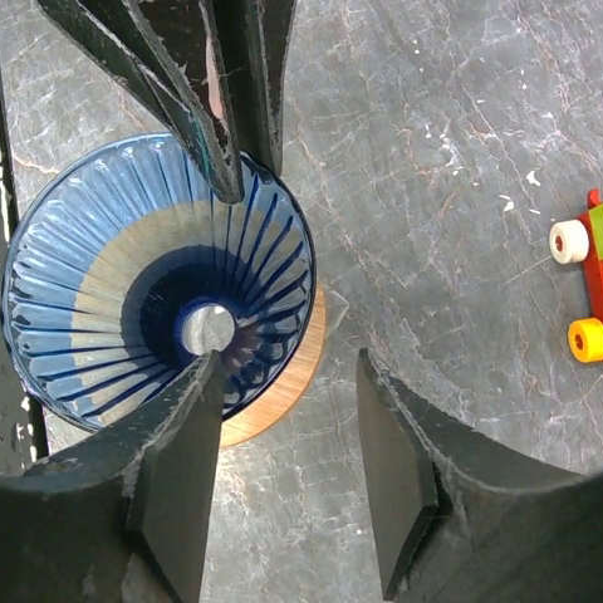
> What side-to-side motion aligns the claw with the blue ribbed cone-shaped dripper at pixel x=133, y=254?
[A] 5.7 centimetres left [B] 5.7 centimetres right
A
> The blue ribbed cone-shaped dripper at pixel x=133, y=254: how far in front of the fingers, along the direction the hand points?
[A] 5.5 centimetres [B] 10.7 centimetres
A
